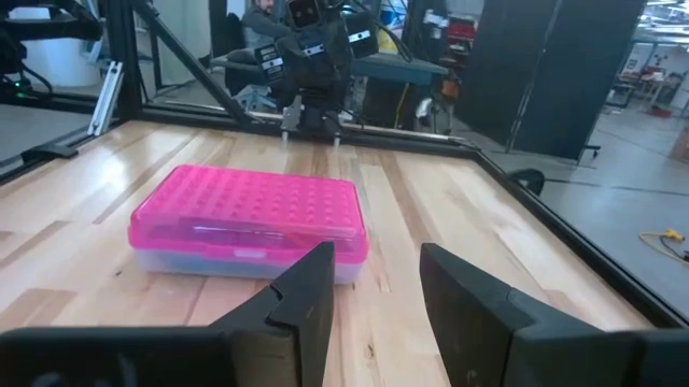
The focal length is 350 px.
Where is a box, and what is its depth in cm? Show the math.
Location: (228, 221)
Endpoints: (131, 215), (365, 231)
Size in the image = sqrt((365 - 131)^2 + (231 - 215)^2) = 235 px
Real size ≈ 20.2 cm
Depth = focal length * real size / size in the image = 350 * 20.2 / 235 = 30.1 cm
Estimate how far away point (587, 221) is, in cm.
270.3
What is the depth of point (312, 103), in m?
0.71
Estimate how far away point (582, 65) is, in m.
3.56
